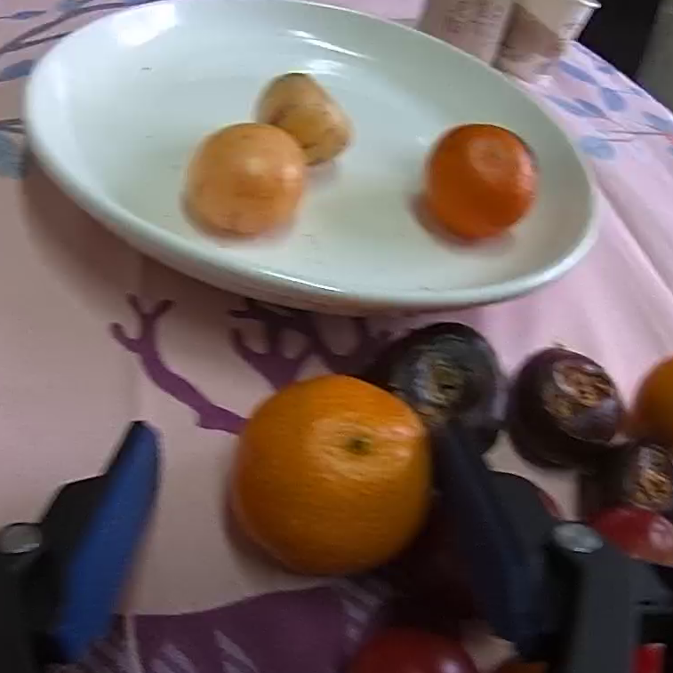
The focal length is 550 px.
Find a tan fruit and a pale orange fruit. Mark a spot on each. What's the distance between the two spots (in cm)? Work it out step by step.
Tan fruit: pixel (305, 116), depth ≈ 19.9 cm
Pale orange fruit: pixel (246, 178), depth ≈ 17.4 cm
Offset in the image plane ≈ 3.6 cm
Depth offset = 19.9 - 17.4 = 2.5 cm
Total distance = √(offset in the image plane² + depth offset²) = √(3.6² + 2.5²) = 4.4 cm
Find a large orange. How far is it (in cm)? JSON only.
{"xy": [334, 476], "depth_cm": 10.4}
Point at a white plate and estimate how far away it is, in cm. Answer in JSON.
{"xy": [141, 83], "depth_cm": 25.5}
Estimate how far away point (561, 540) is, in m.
0.072
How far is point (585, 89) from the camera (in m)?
0.390
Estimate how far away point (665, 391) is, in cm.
15.4
